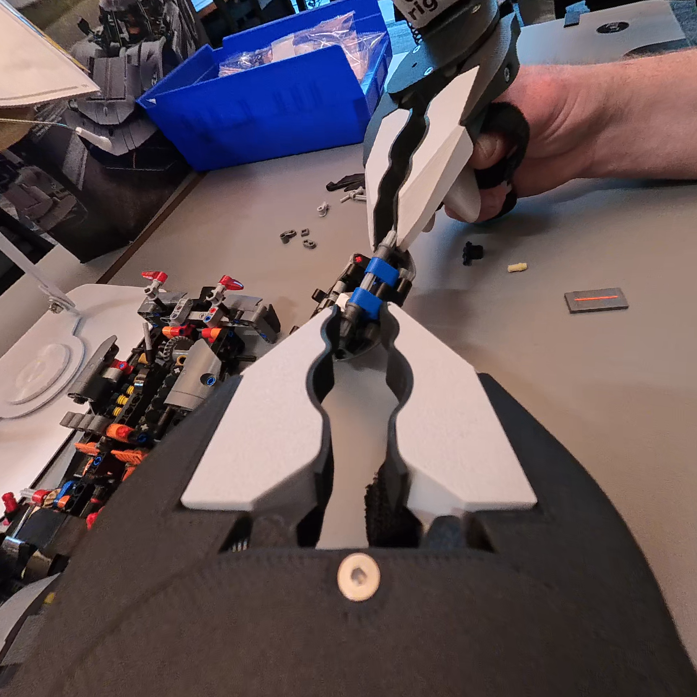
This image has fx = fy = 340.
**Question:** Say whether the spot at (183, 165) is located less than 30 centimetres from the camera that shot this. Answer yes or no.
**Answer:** no

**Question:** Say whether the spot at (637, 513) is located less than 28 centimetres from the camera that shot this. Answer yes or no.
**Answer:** yes

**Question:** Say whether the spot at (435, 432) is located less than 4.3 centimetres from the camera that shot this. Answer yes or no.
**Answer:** no

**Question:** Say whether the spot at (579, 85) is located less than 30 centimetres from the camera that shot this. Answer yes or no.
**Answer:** yes

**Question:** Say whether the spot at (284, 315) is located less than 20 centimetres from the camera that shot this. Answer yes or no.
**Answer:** no

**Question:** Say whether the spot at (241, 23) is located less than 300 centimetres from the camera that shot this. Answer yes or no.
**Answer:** yes

